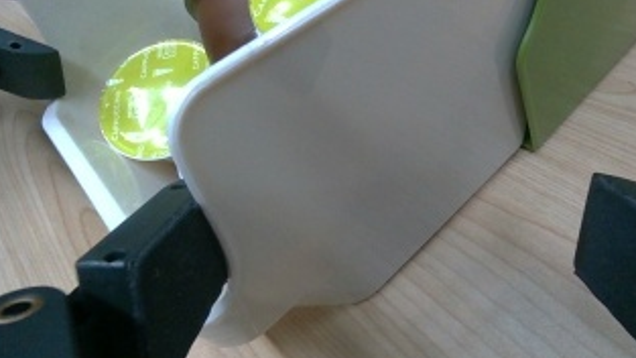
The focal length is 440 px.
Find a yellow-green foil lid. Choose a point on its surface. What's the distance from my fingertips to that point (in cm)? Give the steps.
Where the fingertips would meet: pixel (393, 210), depth ≈ 11.2 cm
Yellow-green foil lid: pixel (143, 94), depth ≈ 17.2 cm
Ahead = object depth - fingertip depth = 17.2 - 11.2 = 6.0 cm
Right of the fingertips ≈ -9.3 cm
Down from the fingertips ≈ -4.1 cm
Distance = √(ahead² + right² + down²) = √(6.0² + (-9.3)² + (-4.1)²) = 11.8 cm
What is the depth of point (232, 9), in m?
0.139
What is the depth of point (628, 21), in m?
0.201
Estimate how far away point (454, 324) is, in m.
0.150
